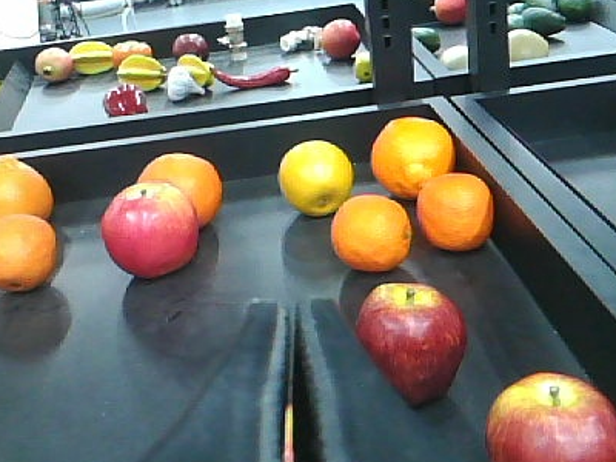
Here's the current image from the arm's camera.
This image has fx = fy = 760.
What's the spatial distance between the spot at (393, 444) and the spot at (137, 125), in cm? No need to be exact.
102 centimeters

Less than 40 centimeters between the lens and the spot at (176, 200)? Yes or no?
No

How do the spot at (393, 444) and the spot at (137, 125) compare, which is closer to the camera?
The spot at (393, 444)

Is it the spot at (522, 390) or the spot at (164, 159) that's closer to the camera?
The spot at (522, 390)

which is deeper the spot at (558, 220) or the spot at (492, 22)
The spot at (492, 22)

